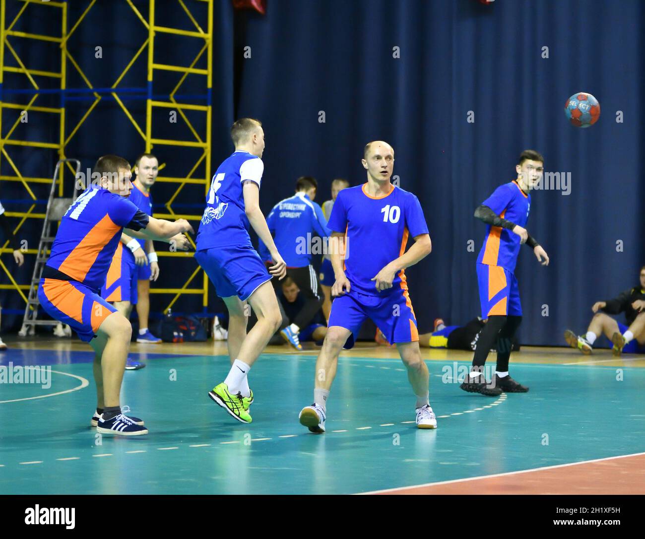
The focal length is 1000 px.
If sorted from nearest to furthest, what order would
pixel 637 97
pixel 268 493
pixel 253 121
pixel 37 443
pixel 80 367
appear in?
pixel 268 493 < pixel 37 443 < pixel 253 121 < pixel 80 367 < pixel 637 97

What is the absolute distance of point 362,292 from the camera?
6191 millimetres

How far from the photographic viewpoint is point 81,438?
5.73 m

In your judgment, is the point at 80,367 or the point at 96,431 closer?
the point at 96,431

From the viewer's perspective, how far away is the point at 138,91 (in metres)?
14.9

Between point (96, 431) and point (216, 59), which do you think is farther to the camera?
point (216, 59)

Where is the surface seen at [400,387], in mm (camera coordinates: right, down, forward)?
(673, 1025, 8688)

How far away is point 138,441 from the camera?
5.64m

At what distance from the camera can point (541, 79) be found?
555 inches

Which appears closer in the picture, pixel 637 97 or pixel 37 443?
pixel 37 443

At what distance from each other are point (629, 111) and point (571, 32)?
1.40 m

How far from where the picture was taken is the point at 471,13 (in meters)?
14.5

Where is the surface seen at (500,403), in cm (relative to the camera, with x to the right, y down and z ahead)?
(136, 103, 767)

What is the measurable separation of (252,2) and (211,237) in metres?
9.61

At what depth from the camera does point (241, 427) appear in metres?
6.25

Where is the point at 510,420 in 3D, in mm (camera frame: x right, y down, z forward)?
(1259, 1010, 6727)

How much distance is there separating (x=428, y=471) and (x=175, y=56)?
11873 millimetres

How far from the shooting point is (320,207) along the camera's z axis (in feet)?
46.8

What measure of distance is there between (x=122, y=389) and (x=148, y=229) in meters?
2.43

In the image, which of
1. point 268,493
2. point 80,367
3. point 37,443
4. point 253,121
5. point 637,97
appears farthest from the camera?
point 637,97

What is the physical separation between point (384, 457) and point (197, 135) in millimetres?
10620

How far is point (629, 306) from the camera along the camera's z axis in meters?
13.1

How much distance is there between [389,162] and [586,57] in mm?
8598
